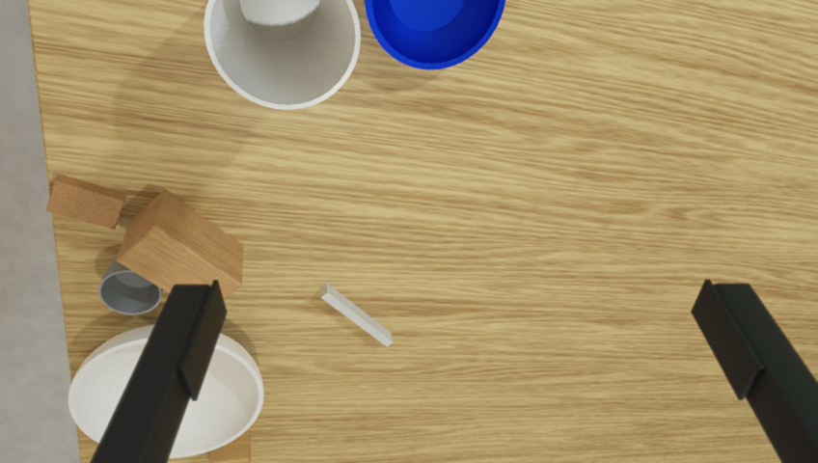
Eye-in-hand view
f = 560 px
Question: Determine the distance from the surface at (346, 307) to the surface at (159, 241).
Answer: 19.8 cm

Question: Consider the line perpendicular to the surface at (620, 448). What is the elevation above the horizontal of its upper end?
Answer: 90°

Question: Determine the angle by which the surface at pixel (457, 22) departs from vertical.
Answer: 45°

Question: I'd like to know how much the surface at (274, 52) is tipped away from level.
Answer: 82°

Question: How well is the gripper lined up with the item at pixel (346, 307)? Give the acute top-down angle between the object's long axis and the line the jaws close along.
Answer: 52°

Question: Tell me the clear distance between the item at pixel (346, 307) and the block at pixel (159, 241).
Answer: 8.9 cm

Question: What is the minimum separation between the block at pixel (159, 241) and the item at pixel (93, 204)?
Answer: 0.8 cm

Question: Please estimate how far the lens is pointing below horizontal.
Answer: 53°

